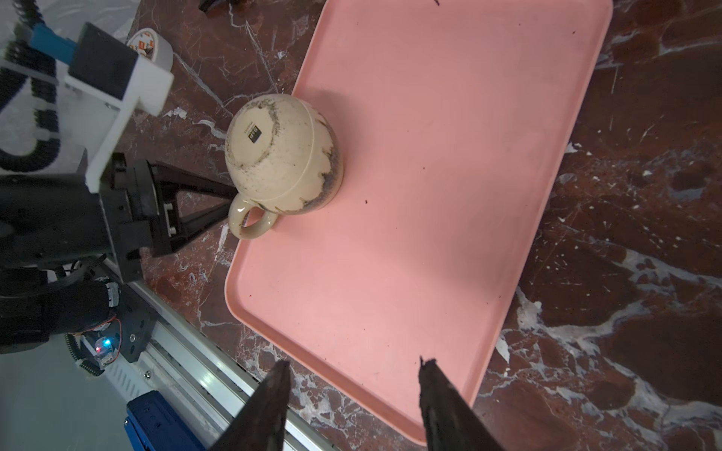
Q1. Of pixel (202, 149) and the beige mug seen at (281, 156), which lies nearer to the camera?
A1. beige mug seen at (281, 156)

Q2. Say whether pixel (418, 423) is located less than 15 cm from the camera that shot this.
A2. No.

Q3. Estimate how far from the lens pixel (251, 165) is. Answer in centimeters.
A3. 20.0

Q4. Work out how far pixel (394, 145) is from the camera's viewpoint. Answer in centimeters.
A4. 25.5

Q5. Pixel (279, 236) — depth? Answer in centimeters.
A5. 29.0

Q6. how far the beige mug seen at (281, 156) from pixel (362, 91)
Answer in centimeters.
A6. 13.5

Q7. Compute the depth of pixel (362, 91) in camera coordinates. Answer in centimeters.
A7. 27.6

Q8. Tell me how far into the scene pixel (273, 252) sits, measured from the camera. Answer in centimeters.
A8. 29.0

